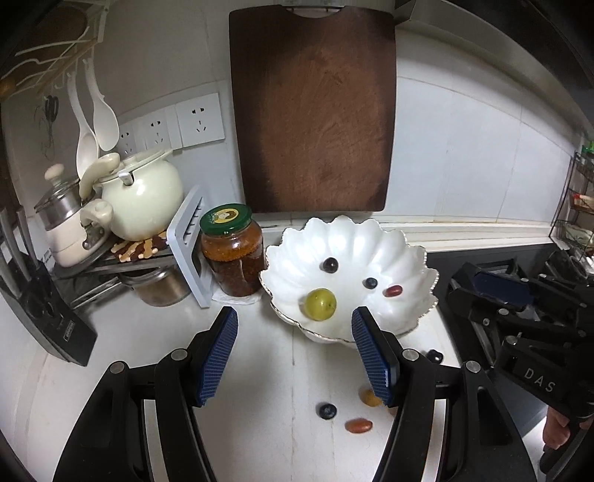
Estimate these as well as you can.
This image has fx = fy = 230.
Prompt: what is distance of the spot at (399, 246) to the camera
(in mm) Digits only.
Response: 408

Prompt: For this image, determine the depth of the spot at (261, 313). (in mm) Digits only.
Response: 367

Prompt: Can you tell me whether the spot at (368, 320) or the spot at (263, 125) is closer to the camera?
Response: spot at (368, 320)

